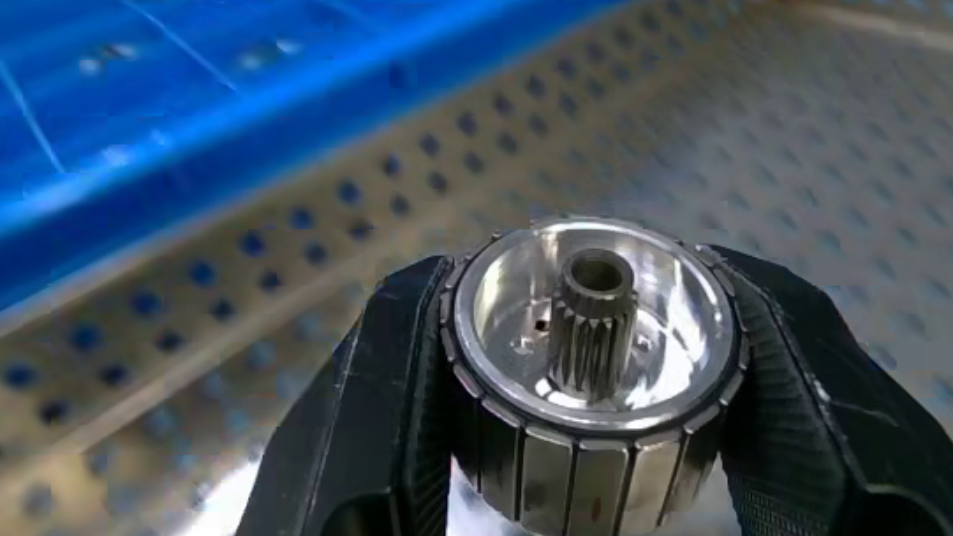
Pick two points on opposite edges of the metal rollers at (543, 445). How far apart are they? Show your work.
Real size ≈ 2.8 cm
Edge pixels: (458, 423), (698, 486)
Size in the image = √((698 − 458)² + (486 − 423)²) = 248 px
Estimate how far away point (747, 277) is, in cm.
8.2
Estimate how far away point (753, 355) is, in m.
0.077
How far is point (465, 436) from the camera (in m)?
0.076
